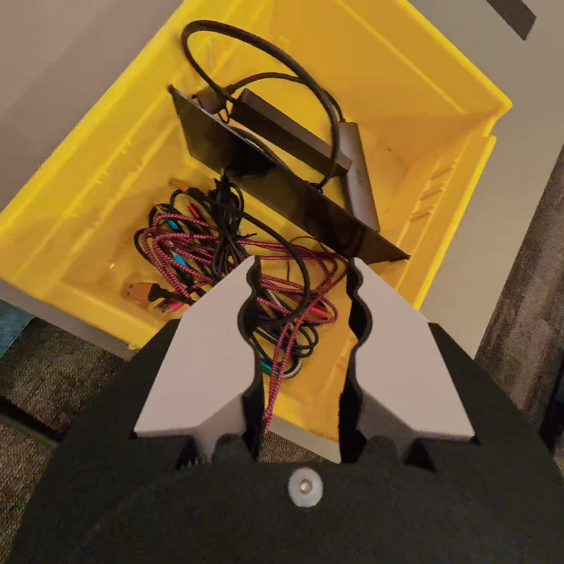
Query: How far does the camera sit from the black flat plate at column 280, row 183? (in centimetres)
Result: 21.9 cm
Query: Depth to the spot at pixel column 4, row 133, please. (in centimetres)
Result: 24.0 cm
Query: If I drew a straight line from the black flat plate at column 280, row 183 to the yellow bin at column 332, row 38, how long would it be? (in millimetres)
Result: 138 mm
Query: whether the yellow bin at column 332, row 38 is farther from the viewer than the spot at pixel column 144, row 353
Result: yes
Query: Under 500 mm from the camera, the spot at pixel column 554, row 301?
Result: no
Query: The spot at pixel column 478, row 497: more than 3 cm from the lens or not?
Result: yes
